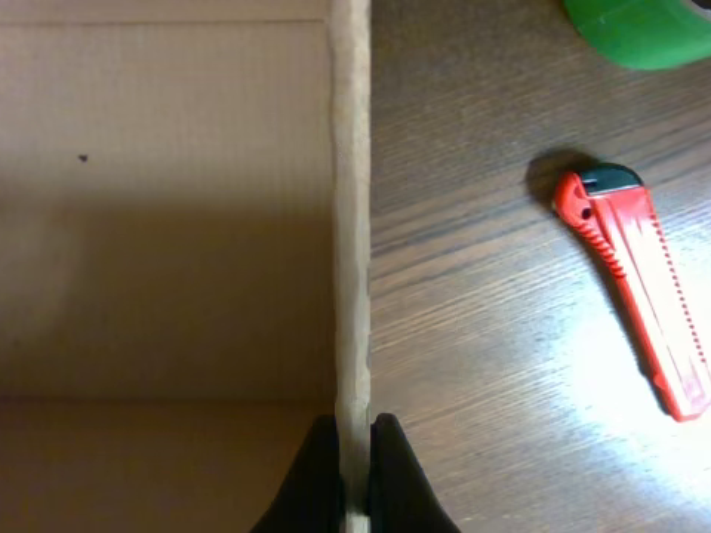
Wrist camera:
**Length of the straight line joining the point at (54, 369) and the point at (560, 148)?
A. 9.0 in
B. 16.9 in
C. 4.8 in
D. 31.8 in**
A

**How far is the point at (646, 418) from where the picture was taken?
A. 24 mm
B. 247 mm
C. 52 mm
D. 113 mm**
B

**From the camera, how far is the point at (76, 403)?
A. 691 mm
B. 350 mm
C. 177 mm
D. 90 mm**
C

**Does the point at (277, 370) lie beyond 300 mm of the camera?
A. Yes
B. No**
B

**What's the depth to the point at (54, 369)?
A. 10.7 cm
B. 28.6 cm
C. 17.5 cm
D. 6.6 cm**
C

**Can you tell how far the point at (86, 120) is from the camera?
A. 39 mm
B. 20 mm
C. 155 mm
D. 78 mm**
C

